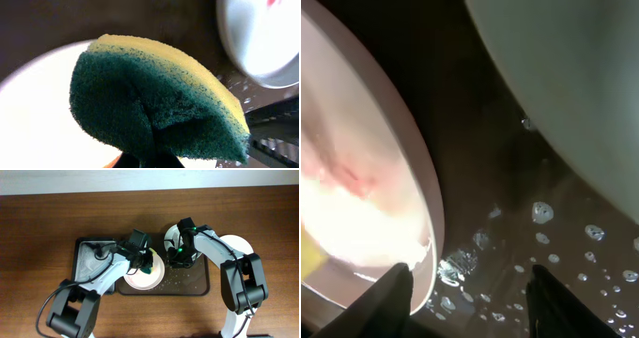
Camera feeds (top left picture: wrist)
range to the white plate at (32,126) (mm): 116
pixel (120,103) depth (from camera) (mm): 71
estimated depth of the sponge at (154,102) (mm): 69
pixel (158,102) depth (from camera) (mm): 69
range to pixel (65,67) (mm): 115
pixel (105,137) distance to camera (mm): 79
